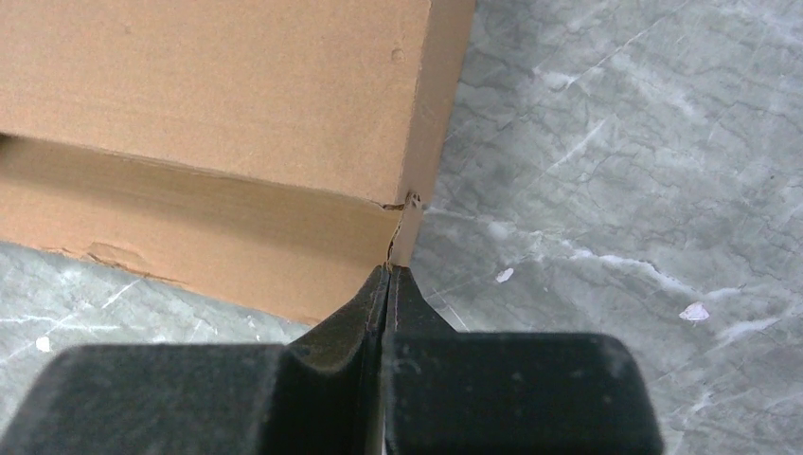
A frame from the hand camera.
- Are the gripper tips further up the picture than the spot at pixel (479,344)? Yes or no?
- yes
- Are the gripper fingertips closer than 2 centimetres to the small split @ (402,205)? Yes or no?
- no
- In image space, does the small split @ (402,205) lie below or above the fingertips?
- above
